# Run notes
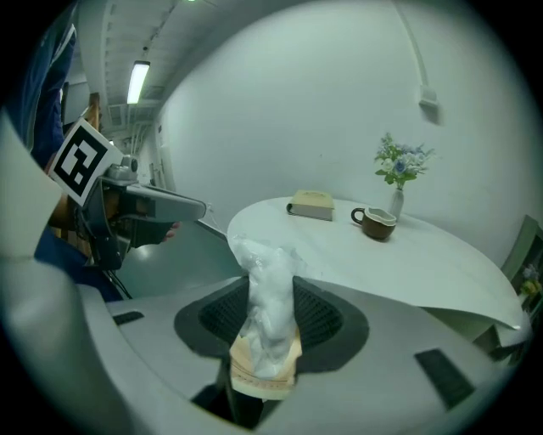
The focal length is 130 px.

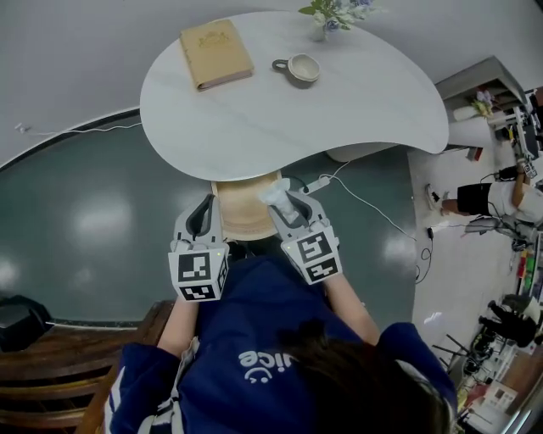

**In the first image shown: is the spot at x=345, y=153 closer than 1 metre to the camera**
yes

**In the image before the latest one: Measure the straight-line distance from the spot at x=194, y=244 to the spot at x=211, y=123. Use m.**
1.376

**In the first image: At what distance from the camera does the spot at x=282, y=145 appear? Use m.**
0.711

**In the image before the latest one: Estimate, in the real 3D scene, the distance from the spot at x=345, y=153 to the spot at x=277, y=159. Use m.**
0.396

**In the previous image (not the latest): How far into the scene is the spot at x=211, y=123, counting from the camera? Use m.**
0.983

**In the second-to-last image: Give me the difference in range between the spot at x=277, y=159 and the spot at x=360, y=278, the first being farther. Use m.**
0.564

